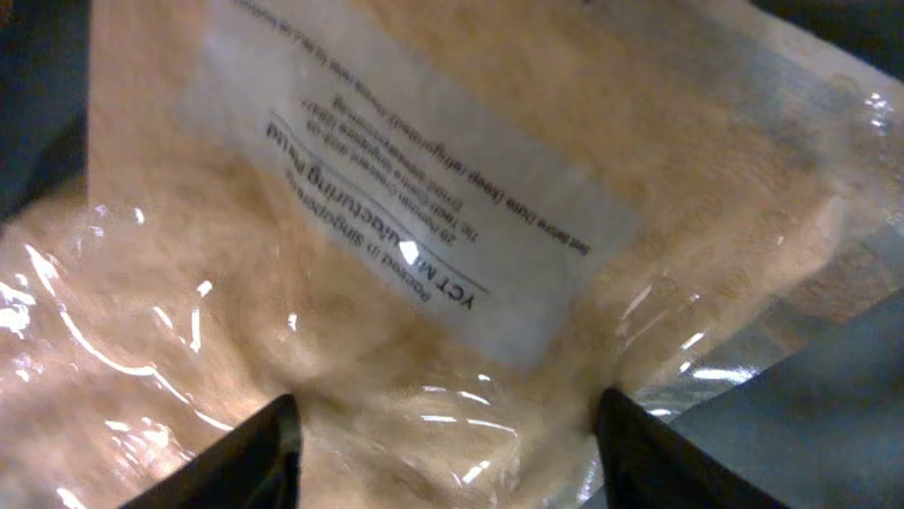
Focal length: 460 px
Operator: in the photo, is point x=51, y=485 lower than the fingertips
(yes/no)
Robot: yes
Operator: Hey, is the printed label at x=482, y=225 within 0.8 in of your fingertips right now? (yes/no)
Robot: no
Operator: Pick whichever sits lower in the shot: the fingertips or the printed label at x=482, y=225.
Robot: the fingertips
